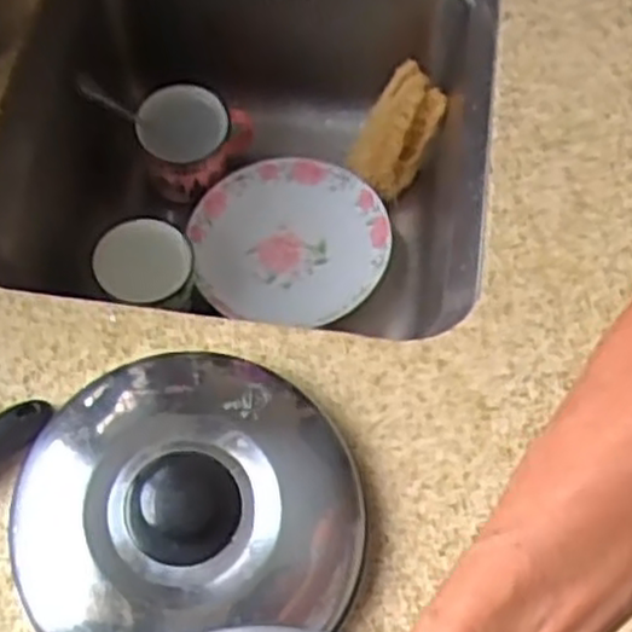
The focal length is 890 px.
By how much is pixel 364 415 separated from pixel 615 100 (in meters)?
0.312

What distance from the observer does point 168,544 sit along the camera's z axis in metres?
0.510

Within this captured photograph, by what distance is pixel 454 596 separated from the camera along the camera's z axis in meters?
0.337

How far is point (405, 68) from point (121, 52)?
0.877ft

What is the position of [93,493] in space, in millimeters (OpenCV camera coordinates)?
(-135, 108, 528)

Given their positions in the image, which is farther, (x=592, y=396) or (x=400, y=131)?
(x=400, y=131)

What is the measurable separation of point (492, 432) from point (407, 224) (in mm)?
358

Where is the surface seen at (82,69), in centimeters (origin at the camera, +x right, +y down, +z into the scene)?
(-21.3, -22.5, 80.4)

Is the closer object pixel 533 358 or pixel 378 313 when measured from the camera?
pixel 533 358

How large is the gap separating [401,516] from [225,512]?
11.1 centimetres

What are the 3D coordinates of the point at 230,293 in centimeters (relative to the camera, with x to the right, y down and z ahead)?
(-8.3, -2.2, 85.6)

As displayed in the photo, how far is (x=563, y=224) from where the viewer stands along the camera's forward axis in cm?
64.9

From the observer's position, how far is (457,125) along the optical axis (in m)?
0.839

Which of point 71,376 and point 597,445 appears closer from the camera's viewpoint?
point 597,445

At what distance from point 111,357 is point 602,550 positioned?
363 mm

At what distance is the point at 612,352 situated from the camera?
353 mm

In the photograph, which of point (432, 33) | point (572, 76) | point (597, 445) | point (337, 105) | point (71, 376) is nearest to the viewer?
point (597, 445)

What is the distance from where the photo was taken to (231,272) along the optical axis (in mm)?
866

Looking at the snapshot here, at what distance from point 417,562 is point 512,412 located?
11.6 centimetres

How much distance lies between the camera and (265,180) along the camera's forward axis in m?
0.900

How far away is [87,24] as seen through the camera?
0.806 m

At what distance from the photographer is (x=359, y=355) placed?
0.599 metres

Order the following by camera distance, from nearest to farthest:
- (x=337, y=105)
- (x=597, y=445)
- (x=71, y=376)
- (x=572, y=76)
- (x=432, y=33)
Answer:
(x=597, y=445)
(x=71, y=376)
(x=572, y=76)
(x=432, y=33)
(x=337, y=105)
